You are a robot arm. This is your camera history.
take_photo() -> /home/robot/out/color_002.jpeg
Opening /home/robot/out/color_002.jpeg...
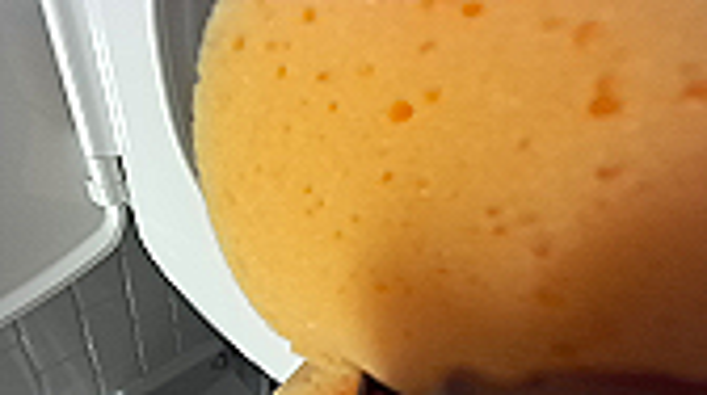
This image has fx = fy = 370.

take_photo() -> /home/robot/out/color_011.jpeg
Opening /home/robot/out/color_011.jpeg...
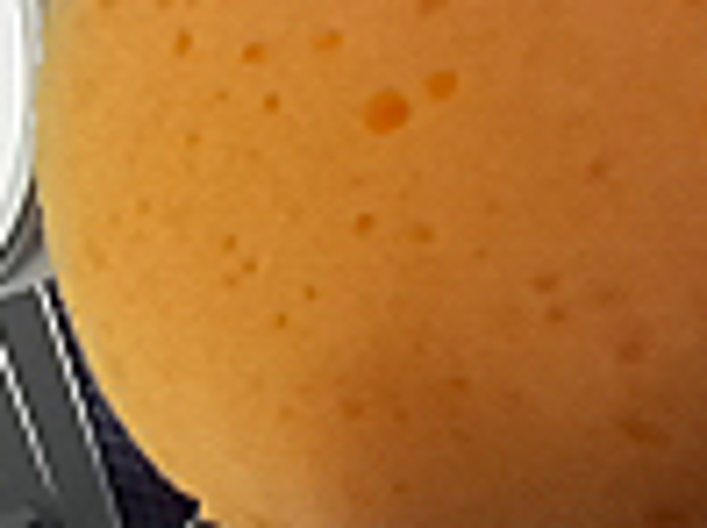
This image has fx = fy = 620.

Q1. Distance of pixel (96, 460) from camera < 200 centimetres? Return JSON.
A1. {"estimate": true}

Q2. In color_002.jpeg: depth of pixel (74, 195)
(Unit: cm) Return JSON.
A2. {"estimate_cm": 28.6}

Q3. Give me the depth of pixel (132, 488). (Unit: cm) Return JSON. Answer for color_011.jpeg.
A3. {"estimate_cm": 115.4}

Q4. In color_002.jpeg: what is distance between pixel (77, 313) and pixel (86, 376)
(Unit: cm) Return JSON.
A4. {"estimate_cm": 14.3}

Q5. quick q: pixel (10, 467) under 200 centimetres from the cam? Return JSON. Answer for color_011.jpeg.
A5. {"estimate": true}

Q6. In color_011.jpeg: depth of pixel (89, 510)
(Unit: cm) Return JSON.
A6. {"estimate_cm": 116.1}

